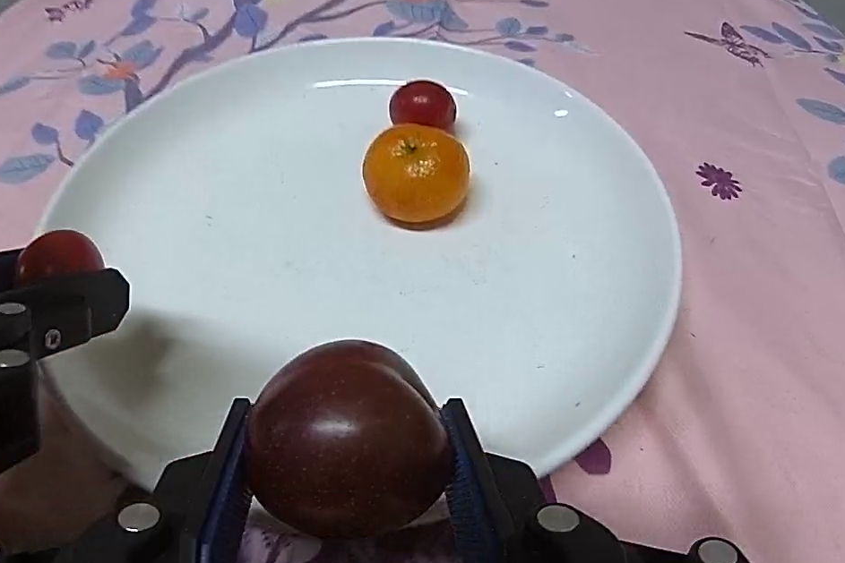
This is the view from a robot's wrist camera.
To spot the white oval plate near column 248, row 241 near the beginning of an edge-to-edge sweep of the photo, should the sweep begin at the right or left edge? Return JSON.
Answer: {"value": "left"}
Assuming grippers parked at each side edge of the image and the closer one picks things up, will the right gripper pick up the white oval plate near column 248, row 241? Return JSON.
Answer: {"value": "no"}
